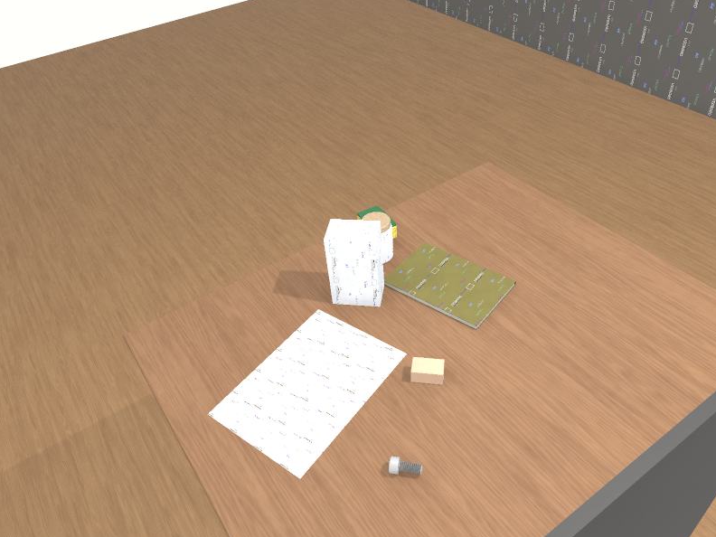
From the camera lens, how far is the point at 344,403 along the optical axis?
39.44 inches

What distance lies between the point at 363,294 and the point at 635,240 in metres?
1.743

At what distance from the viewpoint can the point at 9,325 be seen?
235.6 cm

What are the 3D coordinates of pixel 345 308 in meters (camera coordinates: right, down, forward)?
(-0.024, 0.080, 1.172)

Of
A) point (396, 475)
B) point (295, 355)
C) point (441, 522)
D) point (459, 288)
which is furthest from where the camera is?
point (459, 288)

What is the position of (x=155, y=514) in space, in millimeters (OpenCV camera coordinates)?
(-587, 712, 1710)

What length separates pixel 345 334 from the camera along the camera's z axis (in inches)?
44.14

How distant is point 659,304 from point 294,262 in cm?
73.5

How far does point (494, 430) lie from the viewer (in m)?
0.941

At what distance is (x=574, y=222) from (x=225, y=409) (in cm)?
84.8

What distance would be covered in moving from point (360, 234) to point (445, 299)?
220 mm

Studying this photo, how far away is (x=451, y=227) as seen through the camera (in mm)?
1343

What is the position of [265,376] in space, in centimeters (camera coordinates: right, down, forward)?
(-16.6, 19.3, 105.9)

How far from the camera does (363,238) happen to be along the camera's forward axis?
1.070 m

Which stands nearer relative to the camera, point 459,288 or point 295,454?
point 295,454

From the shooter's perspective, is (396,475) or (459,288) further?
(459,288)

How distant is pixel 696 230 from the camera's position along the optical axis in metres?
2.471

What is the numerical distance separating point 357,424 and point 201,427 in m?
0.262

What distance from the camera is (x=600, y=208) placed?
8.646 ft

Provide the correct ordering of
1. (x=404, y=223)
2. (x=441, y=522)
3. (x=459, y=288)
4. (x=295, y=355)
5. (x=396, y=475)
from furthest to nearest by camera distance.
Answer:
1. (x=404, y=223)
2. (x=459, y=288)
3. (x=295, y=355)
4. (x=396, y=475)
5. (x=441, y=522)

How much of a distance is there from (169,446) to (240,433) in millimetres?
1035

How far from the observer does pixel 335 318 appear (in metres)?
1.154

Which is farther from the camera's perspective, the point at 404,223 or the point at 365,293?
the point at 404,223
